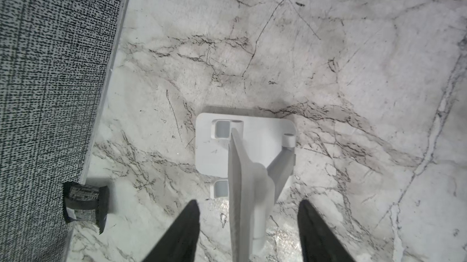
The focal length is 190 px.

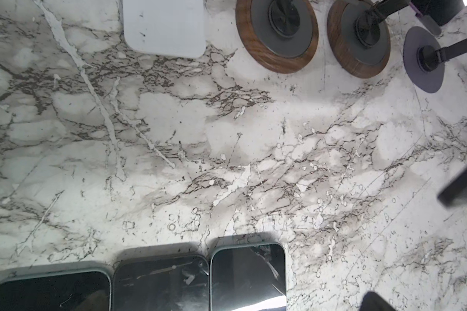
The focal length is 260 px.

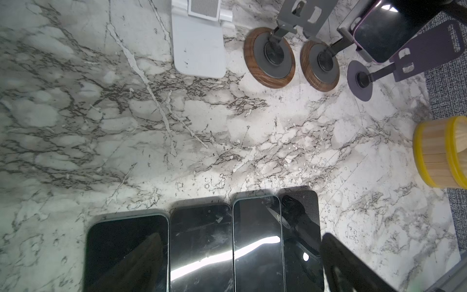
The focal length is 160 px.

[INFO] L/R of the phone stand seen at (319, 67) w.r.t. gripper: right
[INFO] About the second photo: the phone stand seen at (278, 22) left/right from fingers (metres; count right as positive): +0.048
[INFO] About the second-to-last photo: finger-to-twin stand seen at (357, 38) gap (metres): 0.301
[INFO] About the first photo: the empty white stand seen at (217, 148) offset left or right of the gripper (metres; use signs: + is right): -0.031
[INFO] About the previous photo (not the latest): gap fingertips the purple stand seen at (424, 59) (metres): 0.393
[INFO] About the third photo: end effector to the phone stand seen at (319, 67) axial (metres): 0.261
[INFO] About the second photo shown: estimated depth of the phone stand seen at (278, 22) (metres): 0.250
